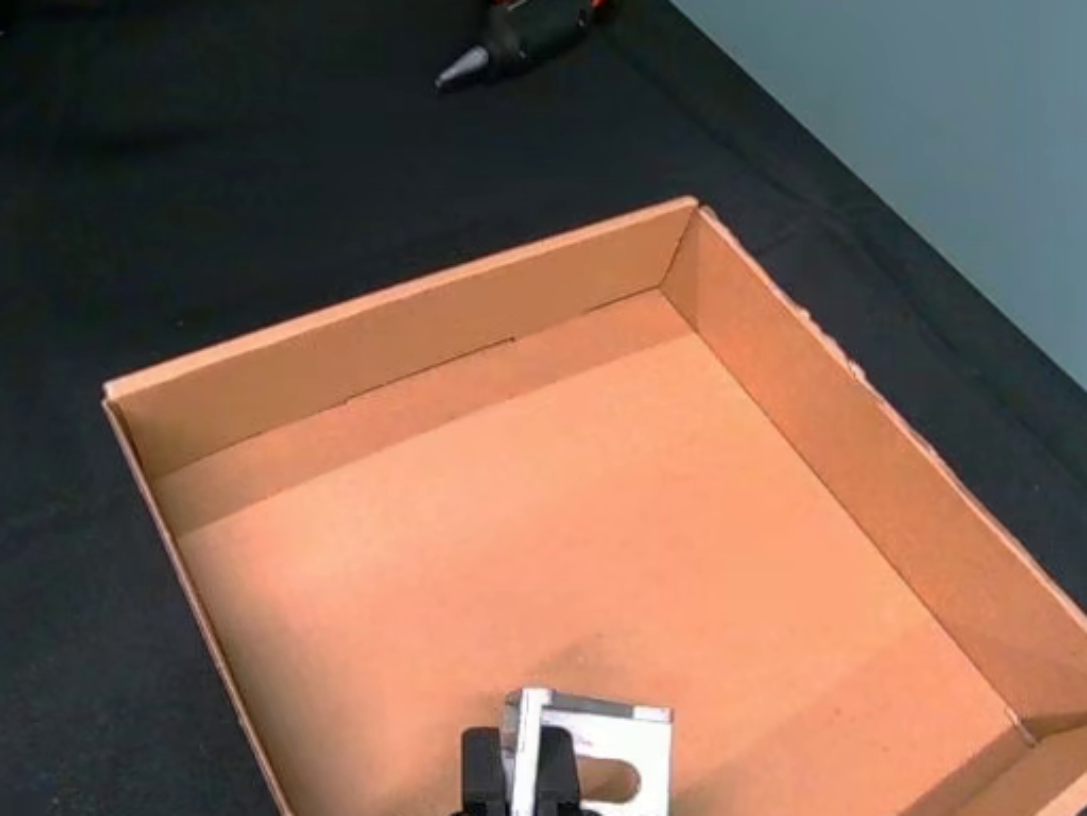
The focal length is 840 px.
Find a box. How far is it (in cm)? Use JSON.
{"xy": [574, 462], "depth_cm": 26.9}
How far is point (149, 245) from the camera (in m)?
0.293
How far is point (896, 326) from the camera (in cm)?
32.4
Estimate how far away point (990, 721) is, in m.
0.242
